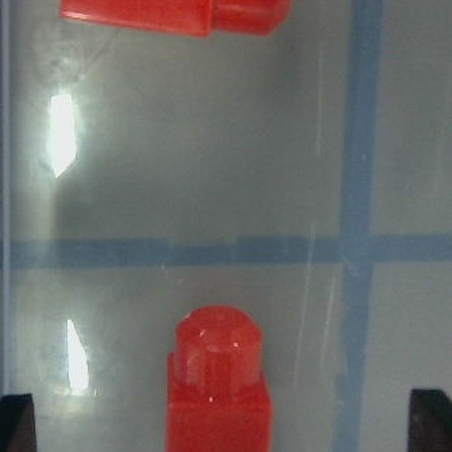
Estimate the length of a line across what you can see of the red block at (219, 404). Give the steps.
Real size ≈ 3.3 cm
Edge pixels: (166, 404), (271, 404)
Size in pixels = 271 − 166 = 105 px
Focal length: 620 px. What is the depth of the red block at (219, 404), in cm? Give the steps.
Depth = focal length × real size / size in pixels = 620 × 3.3 / 105 = 19.5 cm
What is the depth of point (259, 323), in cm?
22.5
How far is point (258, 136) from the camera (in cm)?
20.9
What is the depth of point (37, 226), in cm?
21.5
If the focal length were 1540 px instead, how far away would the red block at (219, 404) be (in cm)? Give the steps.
Depth = focal length × real size / size in pixels = 1540 × 3.3 / 105 = 48.4 cm
